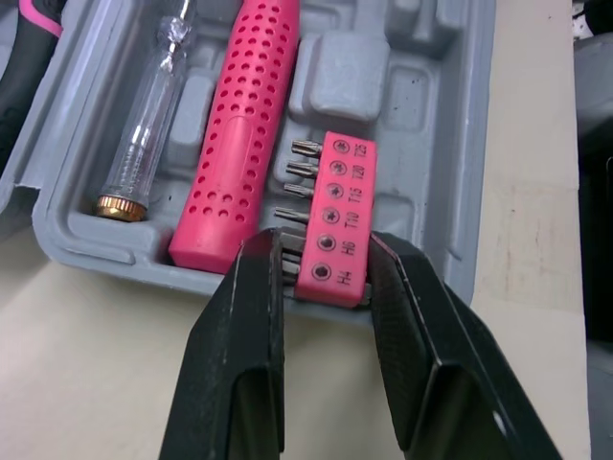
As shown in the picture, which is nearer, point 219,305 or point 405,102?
point 219,305

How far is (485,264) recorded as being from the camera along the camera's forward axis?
0.13m

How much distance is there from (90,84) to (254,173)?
52 millimetres

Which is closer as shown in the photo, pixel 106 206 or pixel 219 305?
pixel 219 305

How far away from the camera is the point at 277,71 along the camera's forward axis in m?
0.12

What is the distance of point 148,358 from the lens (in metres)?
0.12

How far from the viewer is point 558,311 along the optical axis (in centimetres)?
12.8

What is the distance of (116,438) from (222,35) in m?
0.14

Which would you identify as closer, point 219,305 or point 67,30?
point 219,305

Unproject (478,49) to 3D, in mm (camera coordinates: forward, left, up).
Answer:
(118, -55, 57)

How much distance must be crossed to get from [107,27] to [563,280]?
6.65 inches

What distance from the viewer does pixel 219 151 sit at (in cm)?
10.8

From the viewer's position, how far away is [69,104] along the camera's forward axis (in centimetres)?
10.4

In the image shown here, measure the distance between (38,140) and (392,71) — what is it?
0.12 m

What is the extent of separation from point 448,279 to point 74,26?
0.13m

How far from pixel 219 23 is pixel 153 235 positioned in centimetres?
8.3

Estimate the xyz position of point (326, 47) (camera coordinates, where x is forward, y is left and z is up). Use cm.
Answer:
(11.9, -0.6, 5.7)

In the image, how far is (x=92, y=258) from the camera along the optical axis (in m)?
0.10

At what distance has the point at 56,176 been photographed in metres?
0.10

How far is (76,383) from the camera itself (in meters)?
0.11

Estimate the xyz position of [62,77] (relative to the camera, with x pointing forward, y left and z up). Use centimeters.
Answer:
(10.7, 7.0, 4.4)
